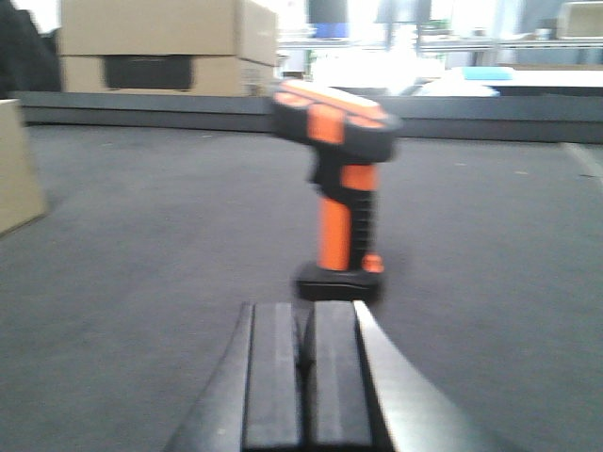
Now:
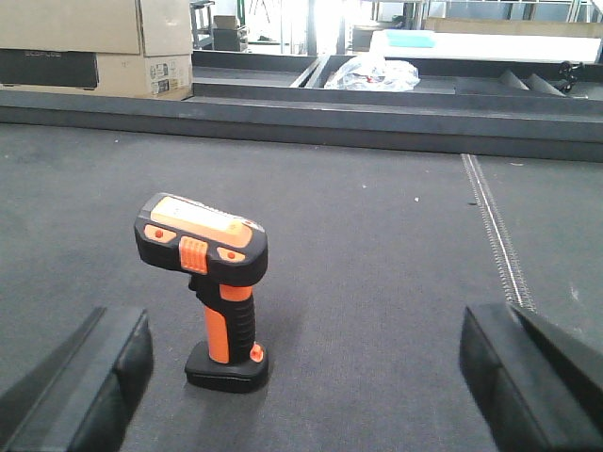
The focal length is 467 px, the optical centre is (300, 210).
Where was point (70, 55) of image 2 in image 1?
[169, 58]
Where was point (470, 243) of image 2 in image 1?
[591, 204]
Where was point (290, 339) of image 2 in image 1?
[401, 270]
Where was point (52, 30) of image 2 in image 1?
[156, 36]
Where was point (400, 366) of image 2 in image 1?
[533, 294]
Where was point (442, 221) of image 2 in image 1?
[554, 189]
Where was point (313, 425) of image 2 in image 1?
[439, 335]
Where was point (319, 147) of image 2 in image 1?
[406, 138]
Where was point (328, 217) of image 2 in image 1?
[425, 185]
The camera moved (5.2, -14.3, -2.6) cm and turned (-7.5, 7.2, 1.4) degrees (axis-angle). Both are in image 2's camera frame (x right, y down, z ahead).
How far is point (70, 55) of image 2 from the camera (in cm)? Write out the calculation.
In image 1: (169, 58)
Lens distortion: small
Without the rotation = (169, 58) rotated by (7.5, -7.2, -1.4) degrees = (89, -18)
Disparity in y = -18 - 55 = -73 px
Pixels from centre = -18 - 210 = -228 px
Depth = (focal length * move down - pixels from centre * move ahead) / disparity = (467 * (-14.3) - (-228) * (-2.6)) / (-73) = (-6678.1 - 592.8) / (-73) = -7270.9 / (-73) = 99.6 cm
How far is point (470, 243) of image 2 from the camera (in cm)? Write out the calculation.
In image 1: (591, 204)
Lens distortion: small
Without the rotation = (591, 204) rotated by (7.5, -7.2, -1.4) degrees = (517, 139)
Disparity in y = 139 - 243 = -104 px
Pixels from centre = 139 - 210 = -71 px
Depth = (focal length * move down - pixels from centre * move ahead) / disparity = (467 * (-14.3) - (-71) * (-2.6)) / (-104) = (-6678.1 - 184.6) / (-104) = -6862.7 / (-104) = 66.0 cm
